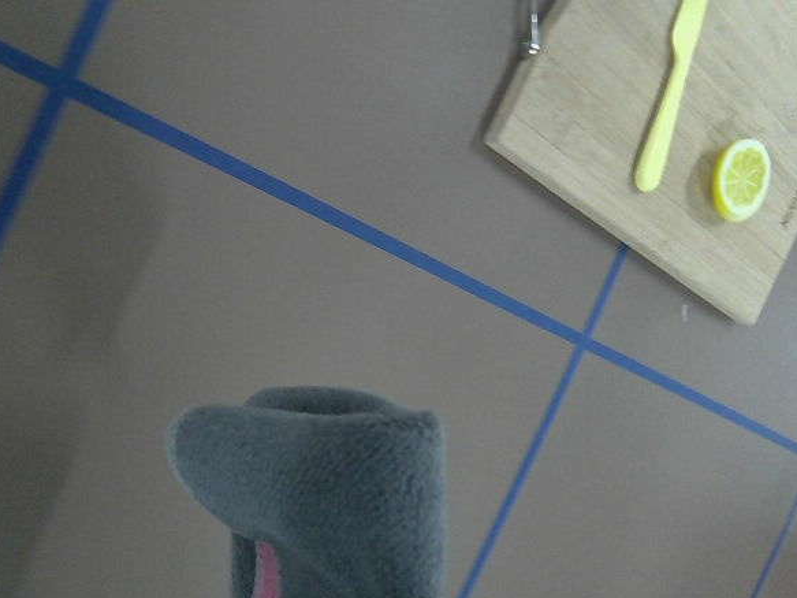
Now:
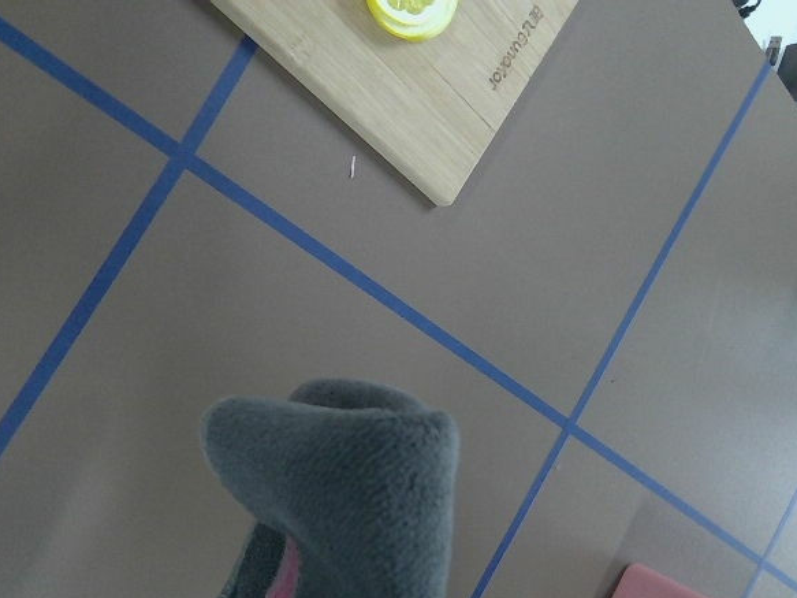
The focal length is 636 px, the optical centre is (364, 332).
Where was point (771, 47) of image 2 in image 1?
out of view
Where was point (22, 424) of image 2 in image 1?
hidden
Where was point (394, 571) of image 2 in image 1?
moved
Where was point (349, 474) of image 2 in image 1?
moved
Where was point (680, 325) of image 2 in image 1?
out of view
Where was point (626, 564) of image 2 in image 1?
out of view
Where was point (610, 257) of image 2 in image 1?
out of view
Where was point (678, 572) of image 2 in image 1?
out of view
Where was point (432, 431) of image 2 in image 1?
moved
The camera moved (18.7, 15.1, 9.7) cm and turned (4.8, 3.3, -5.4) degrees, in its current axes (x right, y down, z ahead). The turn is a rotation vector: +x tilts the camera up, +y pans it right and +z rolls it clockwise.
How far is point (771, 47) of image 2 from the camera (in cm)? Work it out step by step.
In image 1: out of view, so can't triangulate
Estimated depth ~ 72.7 cm
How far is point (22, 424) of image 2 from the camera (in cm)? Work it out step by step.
In image 1: hidden, so can't triangulate
Estimated depth ~ 36.2 cm
